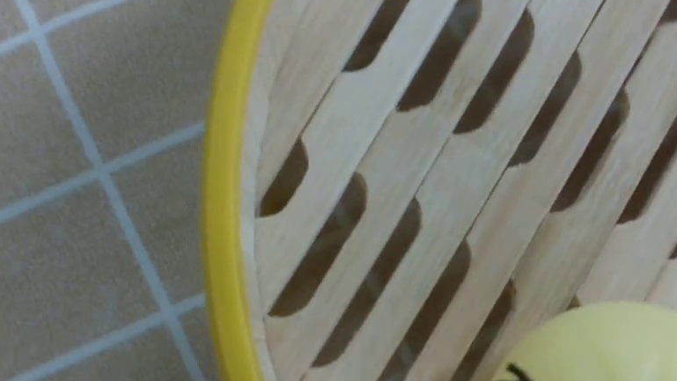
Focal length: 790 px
How much distance separates the camera from the spot at pixel (597, 196)?
The camera is separated from the spot at pixel (597, 196) by 17.7 cm.

What depth would a depth sensor at the camera report for the spot at pixel (320, 289)?
The camera's distance to the spot at pixel (320, 289) comes out to 16.8 cm.

How long would a straight line from the spot at pixel (320, 289) to the spot at pixel (340, 284) be?
The straight-line distance between the spot at pixel (320, 289) and the spot at pixel (340, 284) is 0.4 cm.

does the spot at pixel (283, 201) sit further than 31 cm away from the lens
No.

So how far away from us is the spot at pixel (397, 285) in this picture?
The distance from the camera to the spot at pixel (397, 285) is 17.0 cm.

